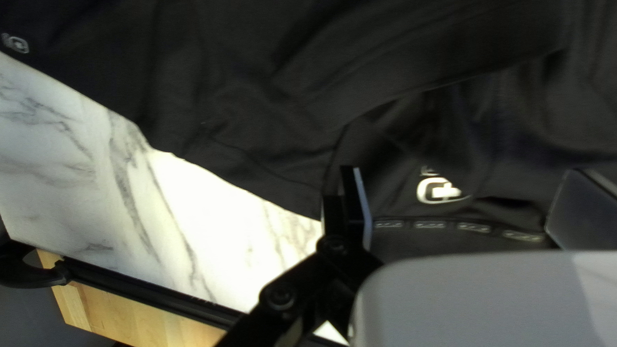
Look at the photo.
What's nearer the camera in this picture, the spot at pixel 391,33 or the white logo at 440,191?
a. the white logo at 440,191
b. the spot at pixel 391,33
b. the spot at pixel 391,33
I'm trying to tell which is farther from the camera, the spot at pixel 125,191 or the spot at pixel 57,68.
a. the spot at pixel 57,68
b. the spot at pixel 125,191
b. the spot at pixel 125,191
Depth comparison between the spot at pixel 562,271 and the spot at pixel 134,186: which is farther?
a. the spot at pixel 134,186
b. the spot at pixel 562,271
a. the spot at pixel 134,186
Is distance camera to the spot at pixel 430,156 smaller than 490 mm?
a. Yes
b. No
a. Yes
